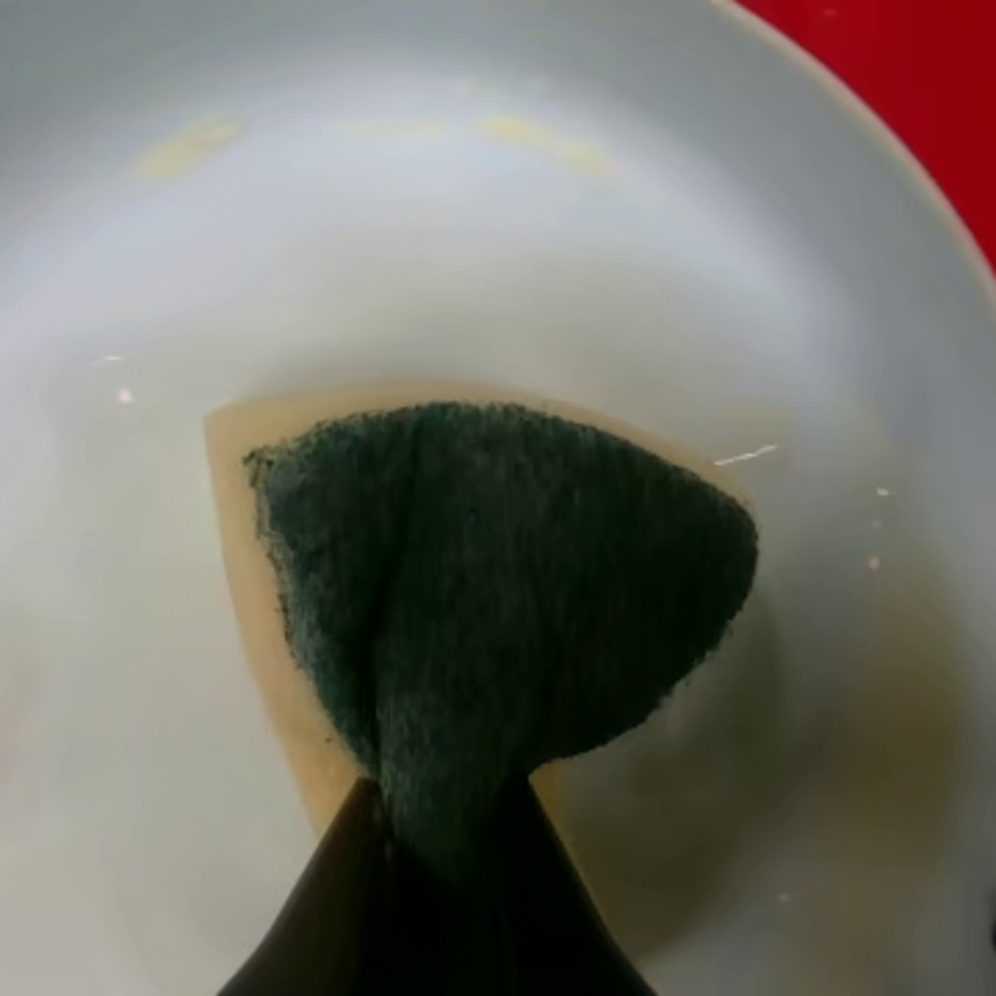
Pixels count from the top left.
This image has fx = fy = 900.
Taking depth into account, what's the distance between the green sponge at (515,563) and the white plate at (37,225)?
Approx. 71 mm
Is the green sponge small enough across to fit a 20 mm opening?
No
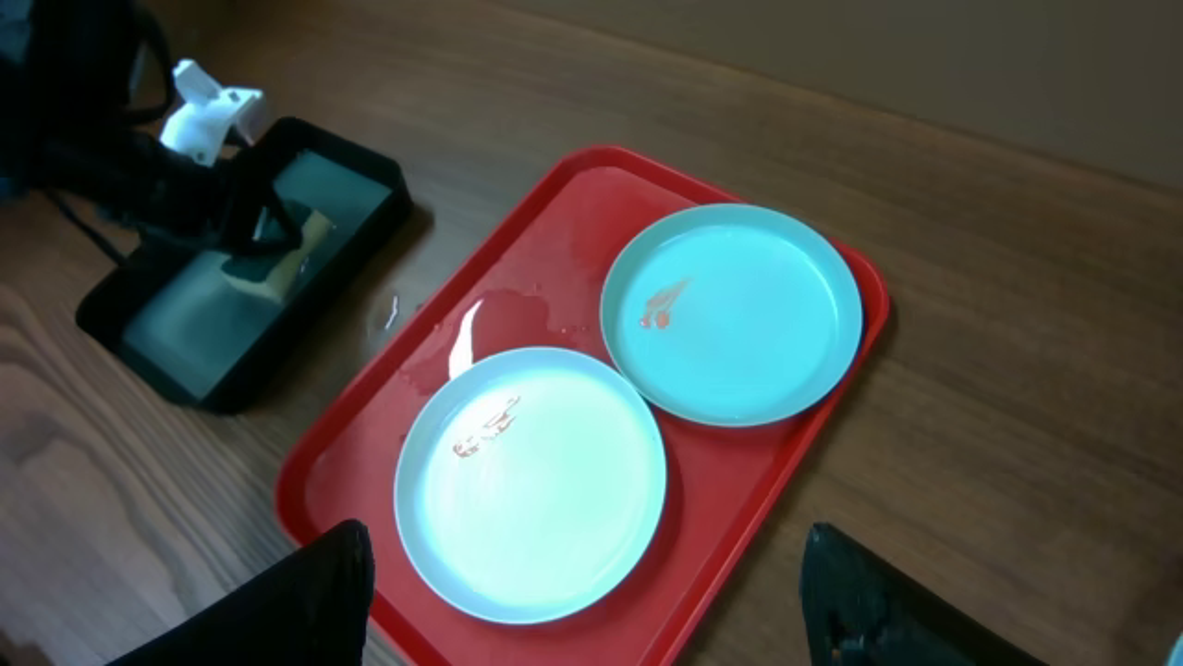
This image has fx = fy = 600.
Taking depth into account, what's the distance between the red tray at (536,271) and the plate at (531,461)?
Approx. 162 mm
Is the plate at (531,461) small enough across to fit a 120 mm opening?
No
